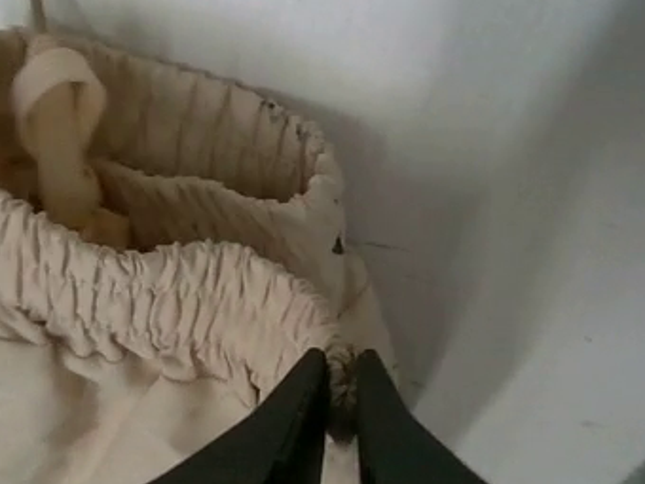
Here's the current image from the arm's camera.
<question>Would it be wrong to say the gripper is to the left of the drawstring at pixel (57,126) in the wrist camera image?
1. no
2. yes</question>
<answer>2</answer>
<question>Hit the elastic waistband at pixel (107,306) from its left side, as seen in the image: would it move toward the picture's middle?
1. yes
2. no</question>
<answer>1</answer>
